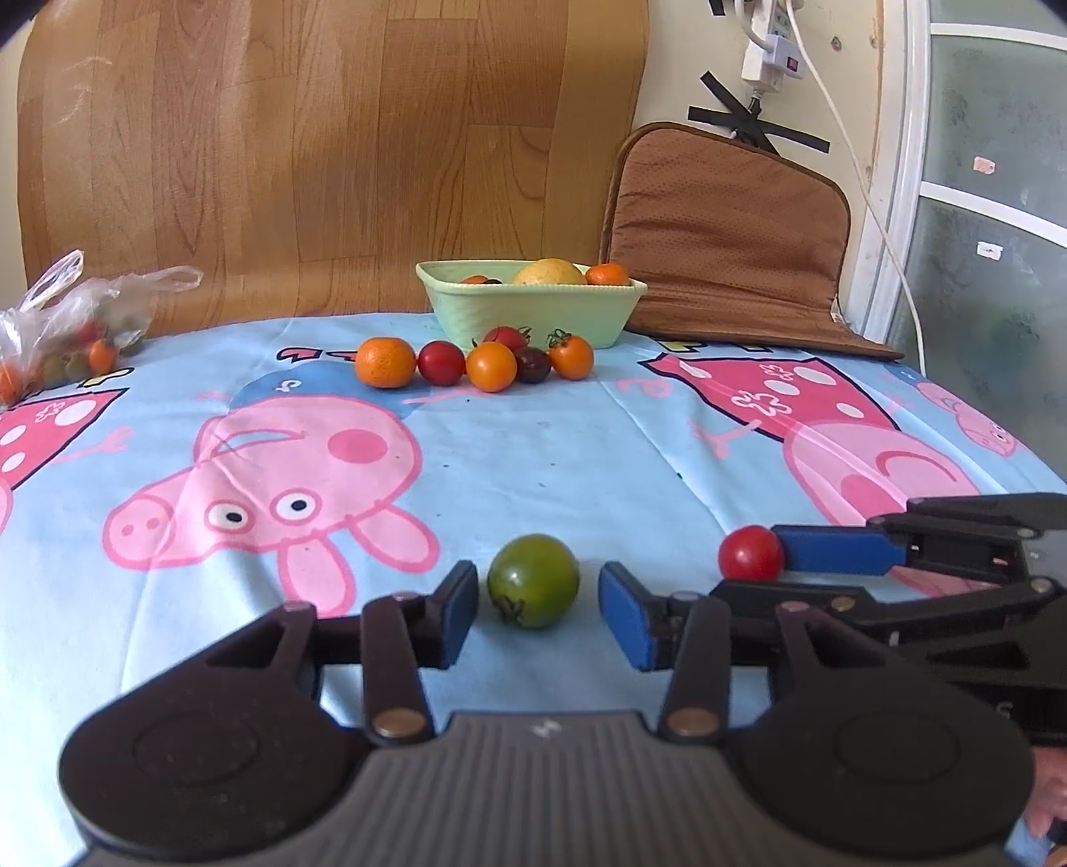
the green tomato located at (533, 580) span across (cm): 2.8
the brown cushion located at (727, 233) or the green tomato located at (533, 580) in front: green tomato
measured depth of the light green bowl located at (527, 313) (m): 0.349
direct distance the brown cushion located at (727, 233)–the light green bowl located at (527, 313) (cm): 34.7
